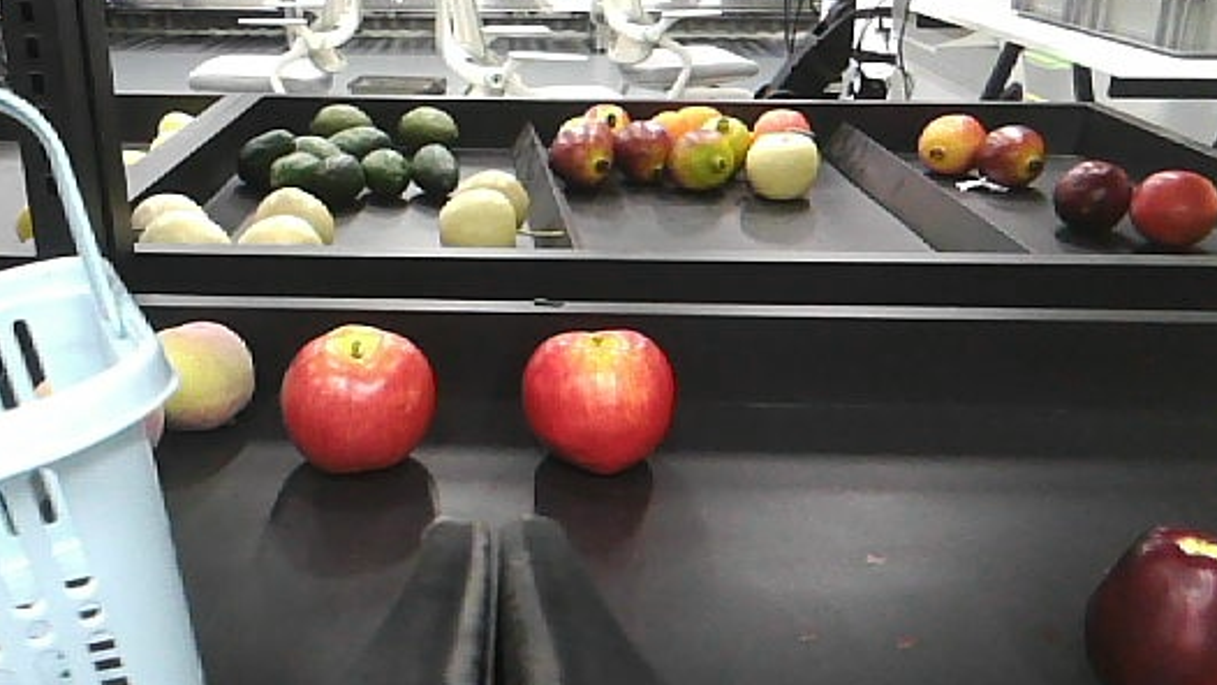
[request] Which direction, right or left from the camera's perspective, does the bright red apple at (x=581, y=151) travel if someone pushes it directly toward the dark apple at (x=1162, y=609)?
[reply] Right
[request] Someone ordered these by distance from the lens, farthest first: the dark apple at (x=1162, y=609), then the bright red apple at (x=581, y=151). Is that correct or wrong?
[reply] Wrong
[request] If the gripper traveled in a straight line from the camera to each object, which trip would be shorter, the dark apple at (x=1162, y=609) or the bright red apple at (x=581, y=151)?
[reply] The dark apple
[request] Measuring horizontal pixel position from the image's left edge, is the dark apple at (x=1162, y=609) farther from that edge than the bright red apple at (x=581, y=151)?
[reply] Yes
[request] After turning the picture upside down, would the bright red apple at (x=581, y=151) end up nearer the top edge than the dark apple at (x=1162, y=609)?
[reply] No
